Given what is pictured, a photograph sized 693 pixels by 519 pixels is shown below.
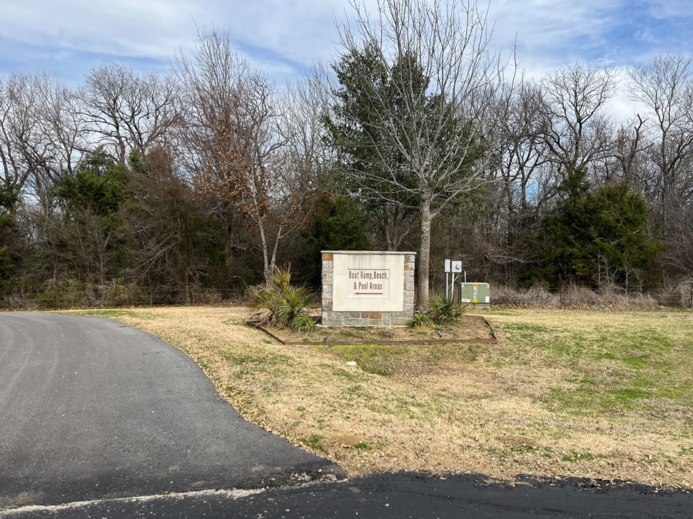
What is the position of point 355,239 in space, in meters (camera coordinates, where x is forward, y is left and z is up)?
(23.31, -0.41, 0.99)

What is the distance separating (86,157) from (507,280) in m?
28.0

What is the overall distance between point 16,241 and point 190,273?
10537mm

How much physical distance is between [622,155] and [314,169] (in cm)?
2236

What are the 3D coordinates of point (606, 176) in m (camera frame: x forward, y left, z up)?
(32.92, -17.93, 5.72)

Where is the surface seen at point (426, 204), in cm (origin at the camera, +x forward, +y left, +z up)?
(1470, -245, 167)

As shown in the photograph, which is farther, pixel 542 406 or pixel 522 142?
pixel 522 142

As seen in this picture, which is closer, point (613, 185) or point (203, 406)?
point (203, 406)

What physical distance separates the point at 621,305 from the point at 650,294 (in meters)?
2.74

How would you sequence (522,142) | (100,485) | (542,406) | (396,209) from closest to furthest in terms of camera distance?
(100,485) < (542,406) < (396,209) < (522,142)

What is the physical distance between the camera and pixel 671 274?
2462 cm

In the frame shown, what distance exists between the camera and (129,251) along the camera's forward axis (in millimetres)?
24170

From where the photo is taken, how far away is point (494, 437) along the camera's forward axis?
5479mm

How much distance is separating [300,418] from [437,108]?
12.6 meters

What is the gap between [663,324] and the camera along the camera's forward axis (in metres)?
14.6

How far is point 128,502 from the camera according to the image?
3797 mm

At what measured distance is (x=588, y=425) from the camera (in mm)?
6238

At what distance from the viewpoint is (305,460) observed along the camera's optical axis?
4.64m

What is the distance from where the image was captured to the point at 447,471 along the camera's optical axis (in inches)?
177

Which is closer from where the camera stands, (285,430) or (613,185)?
(285,430)

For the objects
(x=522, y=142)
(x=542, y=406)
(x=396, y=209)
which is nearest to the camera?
(x=542, y=406)

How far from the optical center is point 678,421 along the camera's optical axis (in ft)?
21.3

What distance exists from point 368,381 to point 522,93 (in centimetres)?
3163
